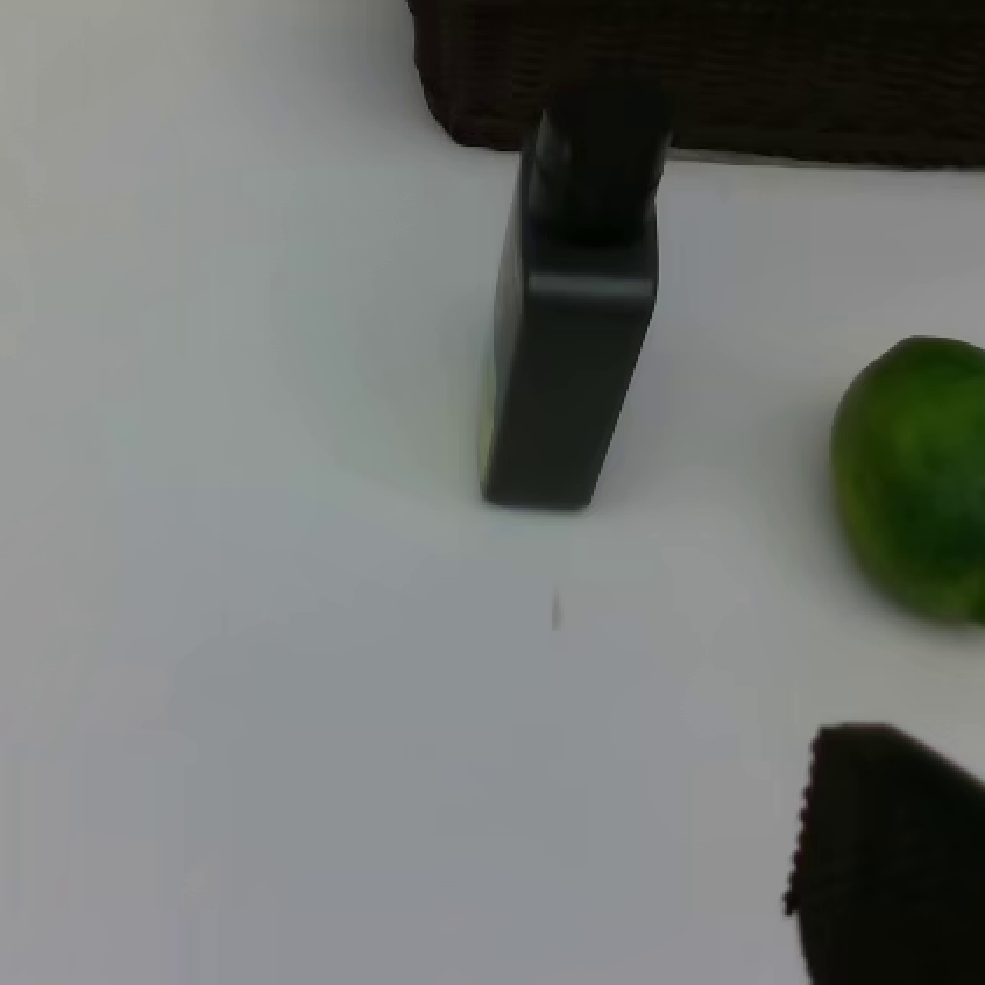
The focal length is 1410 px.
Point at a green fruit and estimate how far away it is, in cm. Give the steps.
Pixel: (939, 478)
Opposite edges: (931, 338), (931, 620)
Span in pixels = 620 - 338 = 282 px
Physical span ≈ 8.0 cm
Depth = focal length · physical span / span in pixels = 1410 · 8.0 / 282 = 40.0 cm
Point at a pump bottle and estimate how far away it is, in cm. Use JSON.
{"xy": [574, 334], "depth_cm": 35.7}
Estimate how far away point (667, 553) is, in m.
0.427
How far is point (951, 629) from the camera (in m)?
0.412
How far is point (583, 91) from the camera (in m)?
0.346
